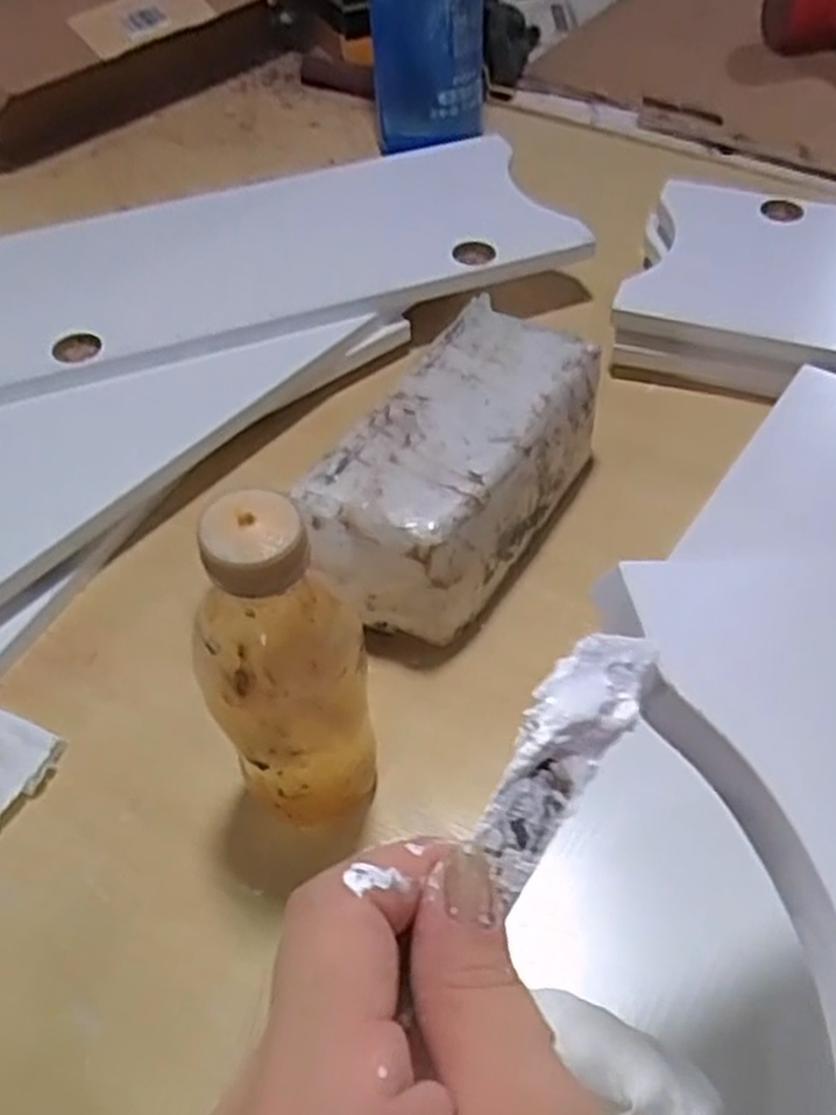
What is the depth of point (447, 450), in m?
0.520
